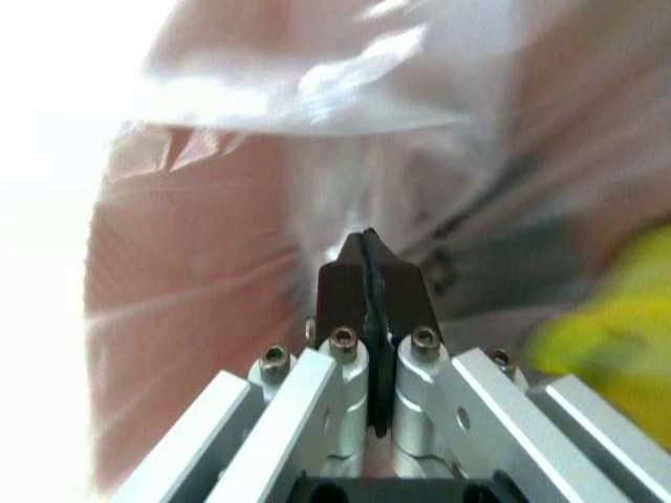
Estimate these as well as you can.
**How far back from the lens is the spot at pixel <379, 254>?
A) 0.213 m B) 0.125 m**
B)

